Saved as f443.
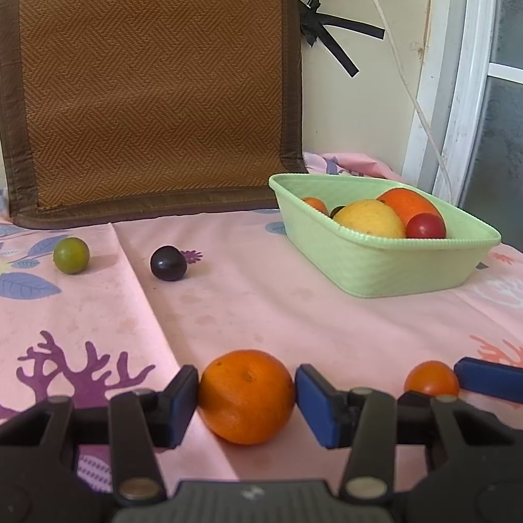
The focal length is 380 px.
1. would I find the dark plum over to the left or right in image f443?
left
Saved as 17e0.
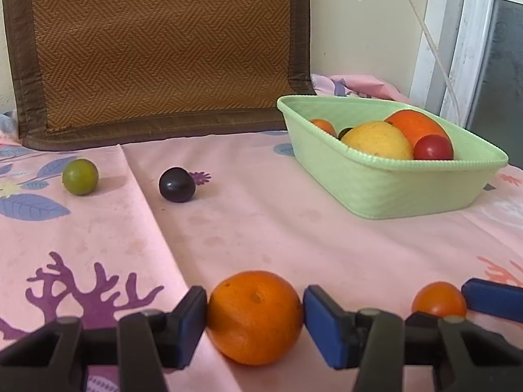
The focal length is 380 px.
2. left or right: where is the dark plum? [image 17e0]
left
